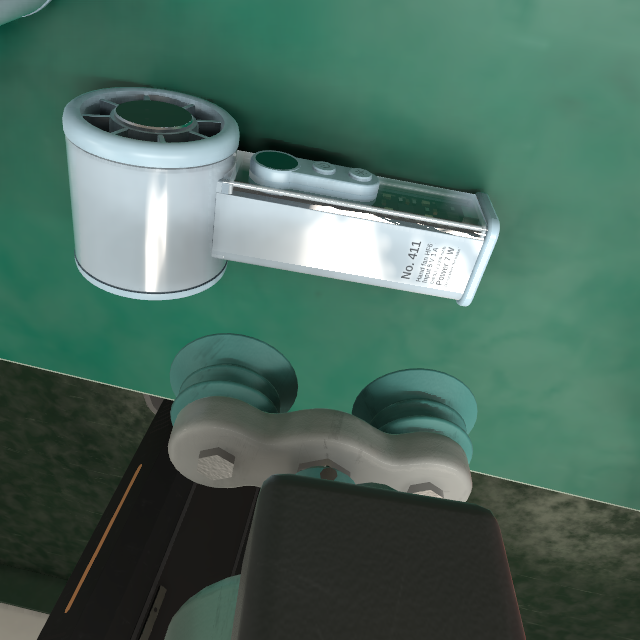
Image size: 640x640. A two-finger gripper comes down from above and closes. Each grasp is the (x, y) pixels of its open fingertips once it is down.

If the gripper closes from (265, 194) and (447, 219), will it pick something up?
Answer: No

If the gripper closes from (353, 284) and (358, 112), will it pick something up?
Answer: Yes

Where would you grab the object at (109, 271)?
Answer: [[209, 85], [230, 295]]

